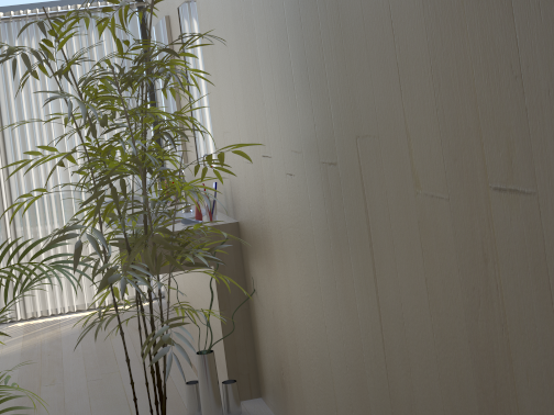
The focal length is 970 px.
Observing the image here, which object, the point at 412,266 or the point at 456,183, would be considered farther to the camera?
the point at 412,266

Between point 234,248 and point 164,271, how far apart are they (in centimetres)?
32

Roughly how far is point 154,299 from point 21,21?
2.13 metres

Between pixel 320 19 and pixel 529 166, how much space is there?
113cm

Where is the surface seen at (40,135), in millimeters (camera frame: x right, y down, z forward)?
(-1608, -482, 6514)

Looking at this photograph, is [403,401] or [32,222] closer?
[403,401]

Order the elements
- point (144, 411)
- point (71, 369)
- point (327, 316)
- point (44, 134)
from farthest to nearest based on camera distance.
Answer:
point (44, 134) → point (71, 369) → point (144, 411) → point (327, 316)

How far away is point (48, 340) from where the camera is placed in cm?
599

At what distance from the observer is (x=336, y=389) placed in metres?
3.08

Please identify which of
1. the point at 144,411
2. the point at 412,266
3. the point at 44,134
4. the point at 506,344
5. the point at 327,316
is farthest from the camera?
the point at 44,134

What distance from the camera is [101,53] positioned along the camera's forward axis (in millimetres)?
6532

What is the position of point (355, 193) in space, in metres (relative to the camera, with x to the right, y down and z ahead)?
(0.20, -0.04, 2.57)

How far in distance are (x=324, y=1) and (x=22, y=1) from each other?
14714mm

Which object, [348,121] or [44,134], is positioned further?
[44,134]

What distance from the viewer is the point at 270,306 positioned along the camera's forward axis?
3881mm

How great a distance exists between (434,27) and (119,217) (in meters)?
1.47

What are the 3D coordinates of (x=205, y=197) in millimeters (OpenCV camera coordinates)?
(-228, -33, 3085)

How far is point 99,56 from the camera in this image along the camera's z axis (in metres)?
6.56

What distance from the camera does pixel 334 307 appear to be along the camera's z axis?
2.95 m

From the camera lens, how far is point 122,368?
5.15m

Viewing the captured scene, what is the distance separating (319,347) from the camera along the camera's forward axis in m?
3.21

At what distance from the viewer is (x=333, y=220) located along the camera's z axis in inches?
111

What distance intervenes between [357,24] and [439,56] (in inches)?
18.6
